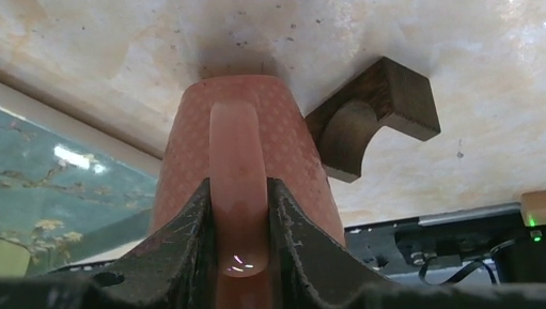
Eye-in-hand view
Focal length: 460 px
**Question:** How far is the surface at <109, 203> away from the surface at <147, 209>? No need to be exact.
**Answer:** 3 centimeters

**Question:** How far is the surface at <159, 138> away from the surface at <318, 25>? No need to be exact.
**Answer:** 12 centimeters

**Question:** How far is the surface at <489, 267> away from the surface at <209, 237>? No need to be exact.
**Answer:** 37 centimeters

